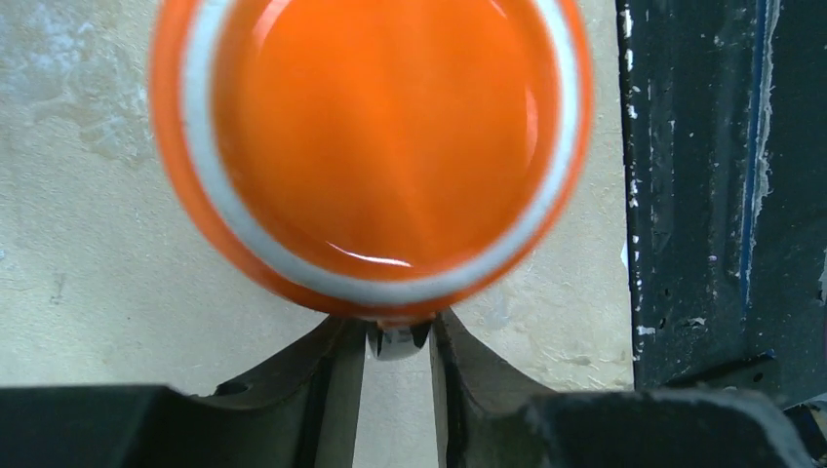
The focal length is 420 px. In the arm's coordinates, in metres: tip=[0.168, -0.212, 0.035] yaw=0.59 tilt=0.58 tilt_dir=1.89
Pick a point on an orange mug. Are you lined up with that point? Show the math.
Orange mug: at (372, 124)
Where the gripper would land: (397, 306)
Error right in the image ≈ -0.010 m
Error up in the image ≈ 0.063 m
Image right, in the arm's axes = (cos(yaw), sin(yaw)) = (cos(0.59), sin(0.59)) = (0.831, 0.556)
Image up, in the arm's axes = (-sin(yaw), cos(yaw)) = (-0.556, 0.831)
Move = error right × image right + error up × image up = -0.010 × (0.831, 0.556) + 0.063 × (-0.556, 0.831) = (-0.043, 0.047) m
Goal = tip + move = (0.168, -0.212) + (-0.043, 0.047) = (0.125, -0.165) m
Length of the move = √((-0.043)² + 0.047²) = 0.064 m
Lined up (within 0.02 m)? 0.064 ≥ 0.02, so no
